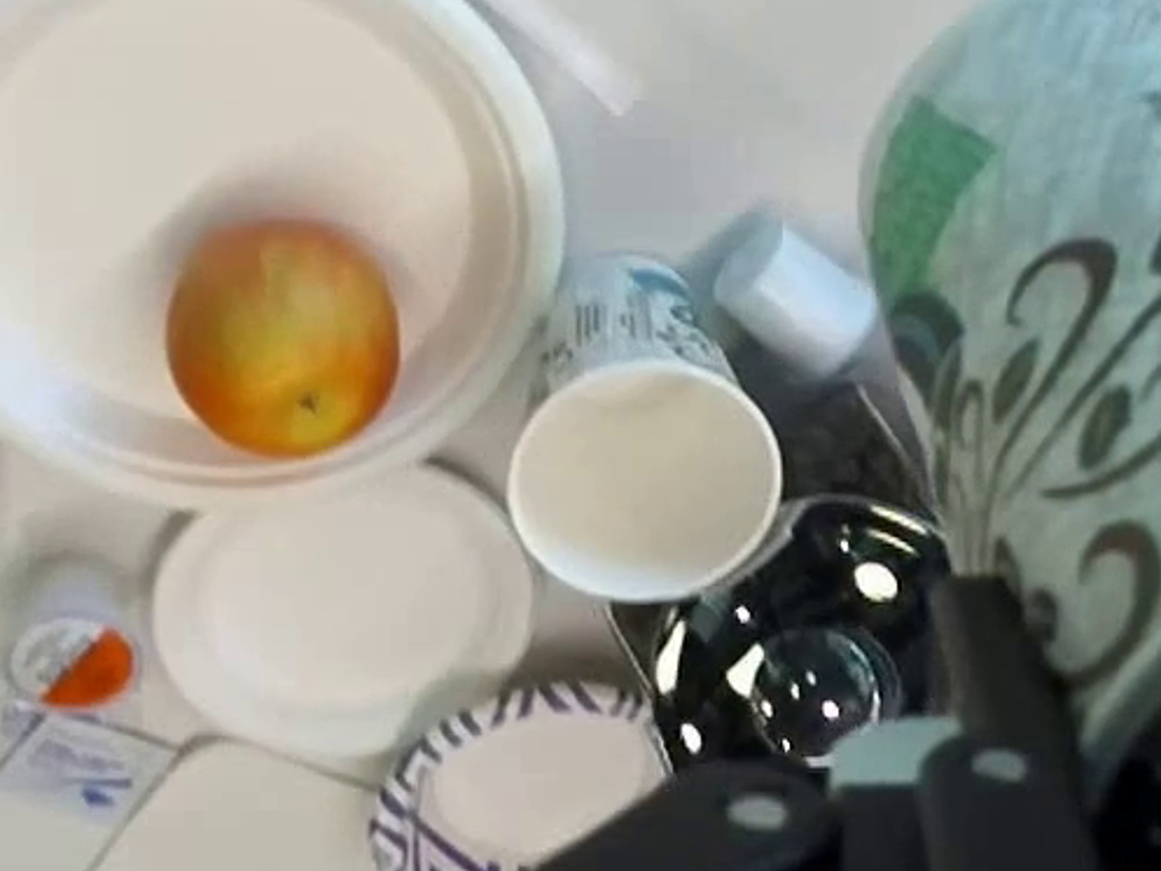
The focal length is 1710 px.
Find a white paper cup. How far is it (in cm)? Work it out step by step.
Location: (650, 449)
Opposite edges: (534, 405), (782, 465)
Apparent span = sqrt((782 - 534)^2 + (465 - 405)^2) = 255 px
Real span ≈ 8.4 cm
Depth = focal length * real span / apparent span = 1710 * 8.4 / 255 = 56.3 cm
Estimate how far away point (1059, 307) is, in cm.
16.1
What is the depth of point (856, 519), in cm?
58.5
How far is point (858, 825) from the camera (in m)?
0.128
